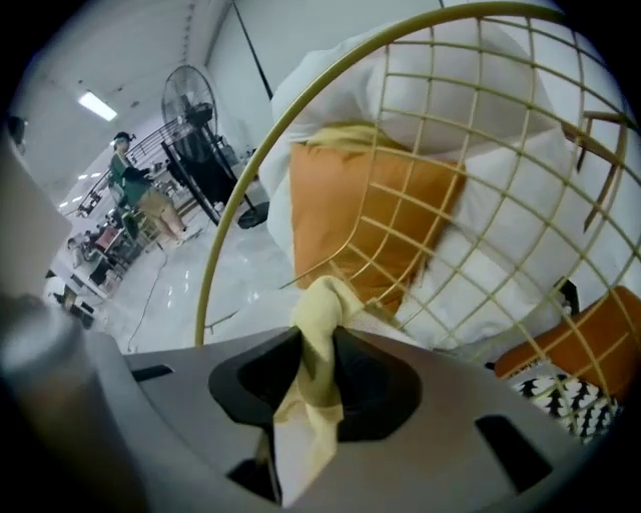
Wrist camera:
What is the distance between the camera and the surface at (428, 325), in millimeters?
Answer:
372 mm.
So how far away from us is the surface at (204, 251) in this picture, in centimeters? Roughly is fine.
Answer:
140 cm.
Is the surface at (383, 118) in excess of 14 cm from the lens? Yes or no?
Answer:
Yes.
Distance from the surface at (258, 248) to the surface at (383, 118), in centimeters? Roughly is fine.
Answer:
120 cm.
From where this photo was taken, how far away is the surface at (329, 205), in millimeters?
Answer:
321 mm.
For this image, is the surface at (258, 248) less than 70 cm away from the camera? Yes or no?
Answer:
No.
